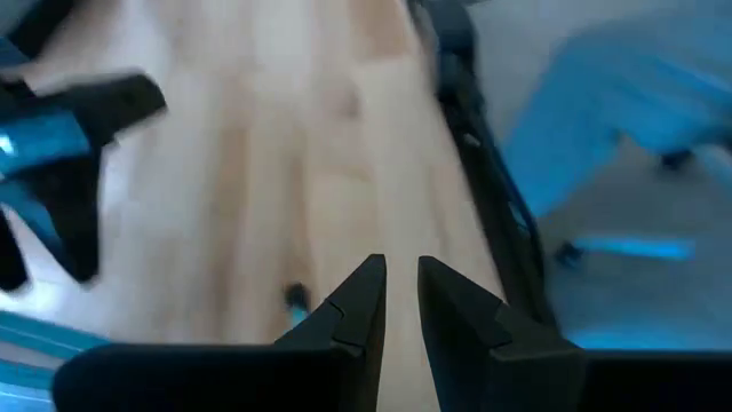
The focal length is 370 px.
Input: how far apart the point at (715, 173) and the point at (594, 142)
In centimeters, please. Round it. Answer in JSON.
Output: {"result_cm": 63}
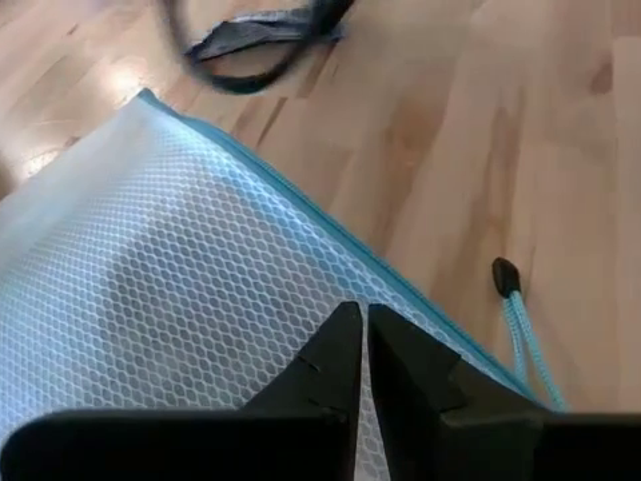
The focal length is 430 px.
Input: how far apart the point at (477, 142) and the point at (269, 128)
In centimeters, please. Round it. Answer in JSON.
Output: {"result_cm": 13}
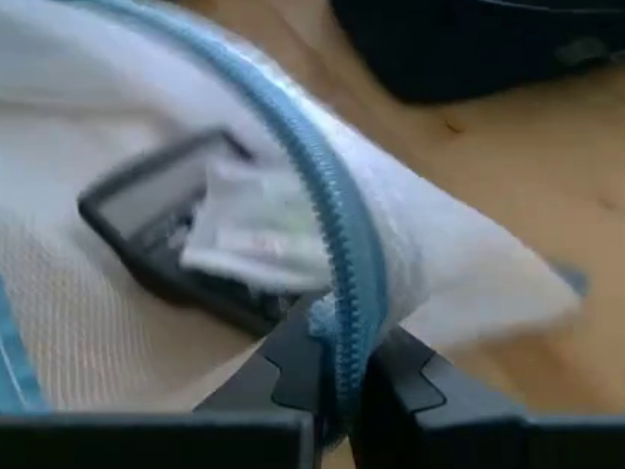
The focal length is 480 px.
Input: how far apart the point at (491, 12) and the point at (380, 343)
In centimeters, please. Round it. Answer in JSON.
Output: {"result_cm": 26}
